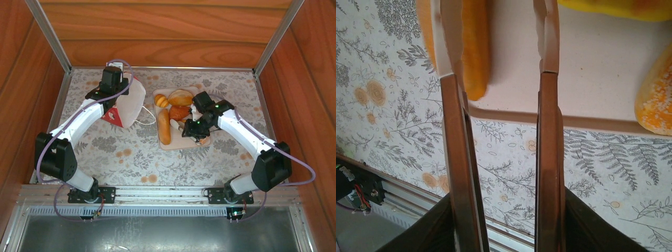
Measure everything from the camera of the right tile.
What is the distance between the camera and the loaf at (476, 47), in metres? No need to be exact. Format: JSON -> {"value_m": 0.18}
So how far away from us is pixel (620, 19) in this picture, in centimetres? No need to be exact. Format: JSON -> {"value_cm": 15}
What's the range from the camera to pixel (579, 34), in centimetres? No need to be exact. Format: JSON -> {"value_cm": 17}
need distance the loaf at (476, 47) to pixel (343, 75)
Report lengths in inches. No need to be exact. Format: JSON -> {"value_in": 11}
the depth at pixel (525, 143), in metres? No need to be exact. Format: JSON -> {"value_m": 0.23}
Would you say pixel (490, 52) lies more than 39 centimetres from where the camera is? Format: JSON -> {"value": false}
